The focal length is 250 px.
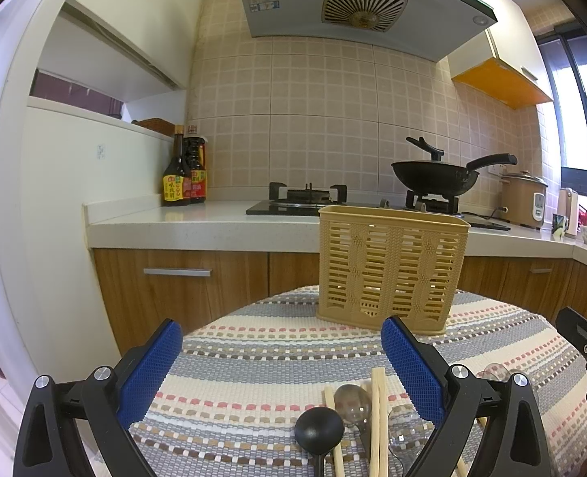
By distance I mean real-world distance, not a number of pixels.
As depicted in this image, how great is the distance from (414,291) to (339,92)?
36.45 inches

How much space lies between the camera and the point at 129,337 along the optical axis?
0.468 m

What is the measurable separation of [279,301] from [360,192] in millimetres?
750

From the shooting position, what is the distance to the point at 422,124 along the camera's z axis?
3.069 ft

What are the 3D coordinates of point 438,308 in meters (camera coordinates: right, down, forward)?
(0.182, 0.085, 0.266)

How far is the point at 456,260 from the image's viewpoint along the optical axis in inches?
9.67

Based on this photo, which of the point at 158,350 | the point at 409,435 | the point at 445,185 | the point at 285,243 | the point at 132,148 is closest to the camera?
the point at 158,350

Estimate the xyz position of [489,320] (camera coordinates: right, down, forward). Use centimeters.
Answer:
(30.8, 12.0, 28.2)

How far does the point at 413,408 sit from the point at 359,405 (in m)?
0.052

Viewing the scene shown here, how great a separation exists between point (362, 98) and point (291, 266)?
854mm

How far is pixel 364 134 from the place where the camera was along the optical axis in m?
0.945

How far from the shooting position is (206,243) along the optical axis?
0.409 meters

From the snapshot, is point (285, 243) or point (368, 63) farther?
point (368, 63)

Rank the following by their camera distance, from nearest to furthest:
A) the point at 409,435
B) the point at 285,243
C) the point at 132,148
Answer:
1. the point at 409,435
2. the point at 285,243
3. the point at 132,148

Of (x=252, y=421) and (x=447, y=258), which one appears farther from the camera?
(x=447, y=258)

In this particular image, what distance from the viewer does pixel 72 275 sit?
34.9 cm

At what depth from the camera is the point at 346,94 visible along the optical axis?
0.907m

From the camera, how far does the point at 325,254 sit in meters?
0.306

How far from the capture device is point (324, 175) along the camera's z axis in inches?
38.48

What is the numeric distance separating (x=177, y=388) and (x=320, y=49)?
1204 mm

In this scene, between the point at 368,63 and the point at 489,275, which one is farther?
the point at 368,63

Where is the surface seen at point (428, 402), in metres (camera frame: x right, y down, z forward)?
(0.046, 0.053, 0.060)

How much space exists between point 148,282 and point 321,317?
35.0 centimetres
